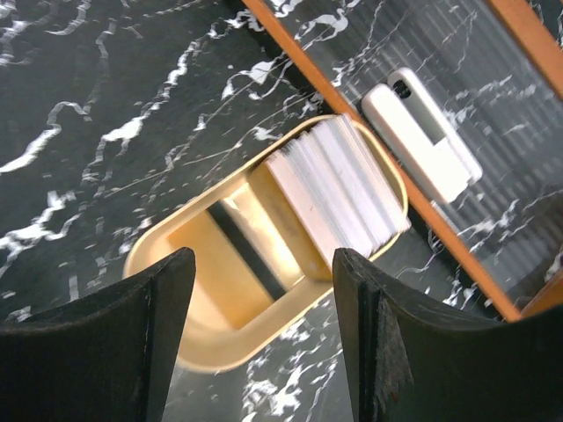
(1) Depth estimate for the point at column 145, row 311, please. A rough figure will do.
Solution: ~90 millimetres.
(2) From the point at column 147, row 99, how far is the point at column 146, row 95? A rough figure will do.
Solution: ~3 millimetres.
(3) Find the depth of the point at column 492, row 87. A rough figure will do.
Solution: ~298 millimetres.
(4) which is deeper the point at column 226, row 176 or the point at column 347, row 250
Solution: The point at column 226, row 176.
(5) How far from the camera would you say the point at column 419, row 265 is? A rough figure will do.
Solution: ~284 millimetres.
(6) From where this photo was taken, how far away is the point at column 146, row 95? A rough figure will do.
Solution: ~253 millimetres.
